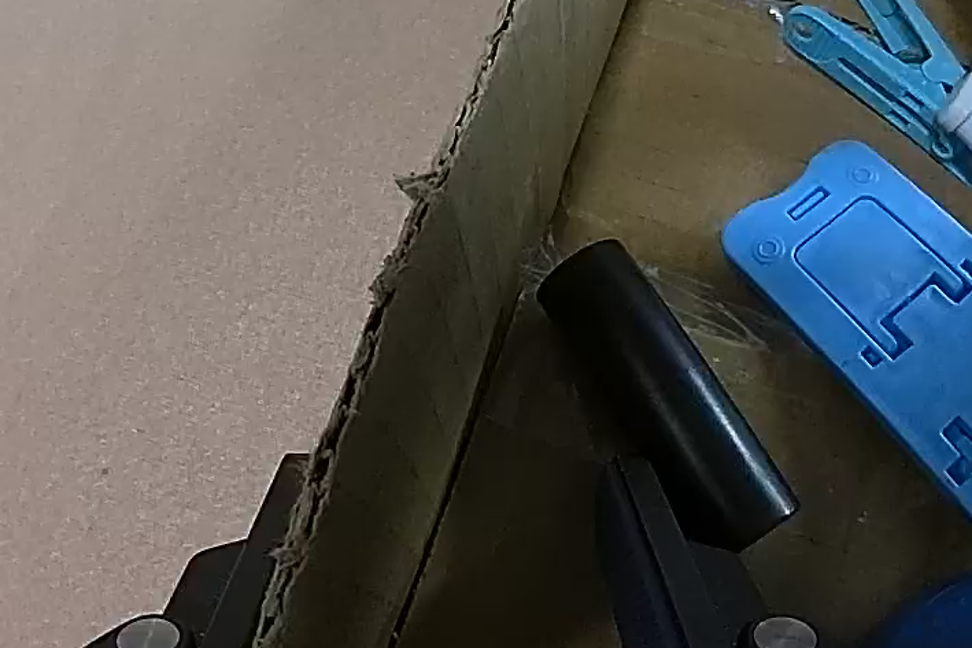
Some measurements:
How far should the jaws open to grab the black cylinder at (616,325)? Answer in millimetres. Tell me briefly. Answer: 16 mm, roughly.
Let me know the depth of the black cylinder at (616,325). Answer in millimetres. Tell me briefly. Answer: 125 mm or so.
